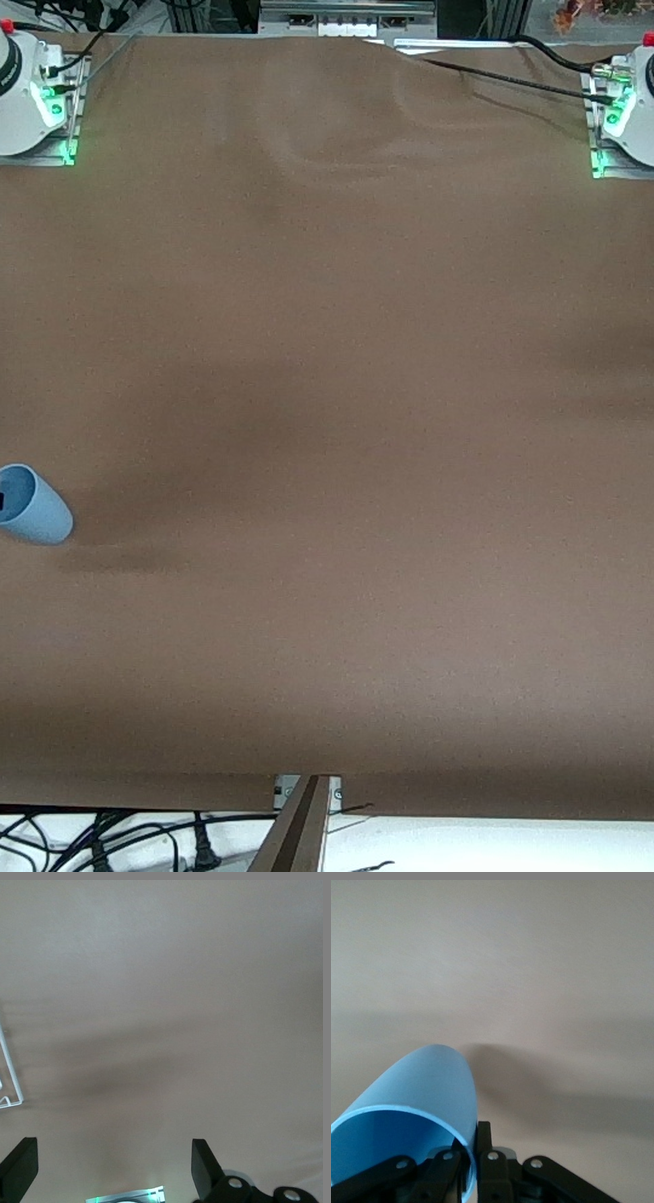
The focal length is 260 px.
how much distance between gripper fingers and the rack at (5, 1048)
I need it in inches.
17.3
